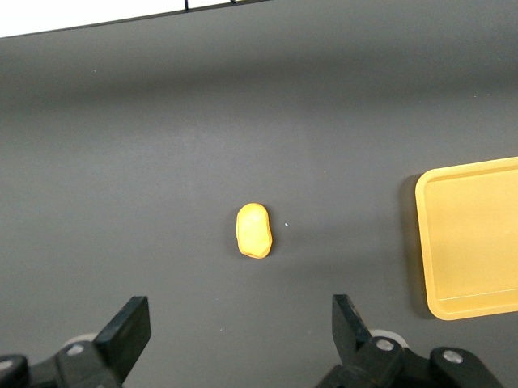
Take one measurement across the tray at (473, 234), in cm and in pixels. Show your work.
Real size: about 26.5 cm
Opposite edges: (465, 165), (481, 315)
Size in pixels = sqrt((481 - 465)^2 + (315 - 165)^2) = 151 px
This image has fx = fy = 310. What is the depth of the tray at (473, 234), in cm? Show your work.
Distance from the camera = focal length * real size / size in pixels = 310 * 26.5 / 151 = 54.4 cm
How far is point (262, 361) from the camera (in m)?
0.58
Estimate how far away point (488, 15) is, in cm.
53.1
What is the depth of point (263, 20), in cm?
53.4
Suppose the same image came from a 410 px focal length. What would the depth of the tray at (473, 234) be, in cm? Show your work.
Distance from the camera = focal length * real size / size in pixels = 410 * 26.5 / 151 = 72.0 cm
